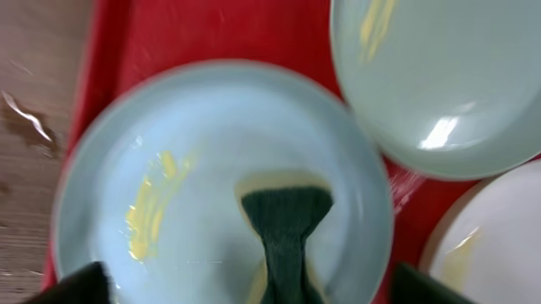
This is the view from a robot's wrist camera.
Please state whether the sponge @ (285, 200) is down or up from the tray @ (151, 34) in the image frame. down
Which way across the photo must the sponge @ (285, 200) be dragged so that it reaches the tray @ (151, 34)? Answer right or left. left
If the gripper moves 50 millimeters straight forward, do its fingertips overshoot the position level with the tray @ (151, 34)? no
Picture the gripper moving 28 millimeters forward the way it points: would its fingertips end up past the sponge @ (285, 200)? no
